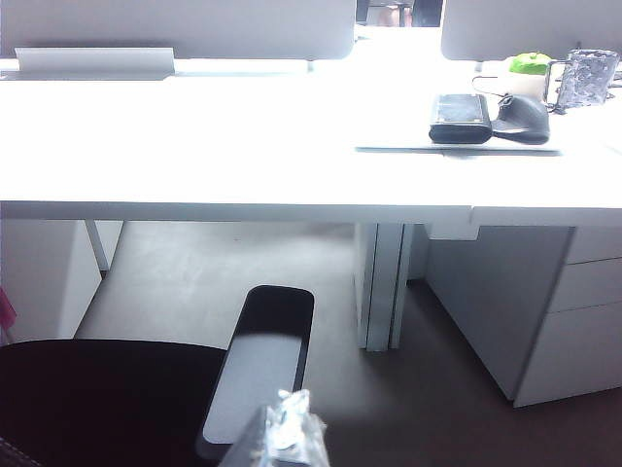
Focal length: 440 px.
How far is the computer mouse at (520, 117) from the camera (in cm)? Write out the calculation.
Physical size ≈ 7.0 cm
Edges: (499, 113), (548, 124)
Size in pixels = √((548 − 499)² + (124 − 113)²) = 50 px
Depth = focal length × physical size ÷ size in pixels = 440 × 7.0 ÷ 50 = 61.6 cm
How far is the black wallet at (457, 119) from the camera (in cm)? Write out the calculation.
Physical size ≈ 7.6 cm
Edges: (432, 119), (489, 119)
Size in pixels = 489 − 432 = 57 px
Depth = focal length × physical size ÷ size in pixels = 440 × 7.6 ÷ 57 = 58.7 cm
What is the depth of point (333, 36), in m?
1.050
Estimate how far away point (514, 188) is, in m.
0.524
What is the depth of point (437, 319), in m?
1.442
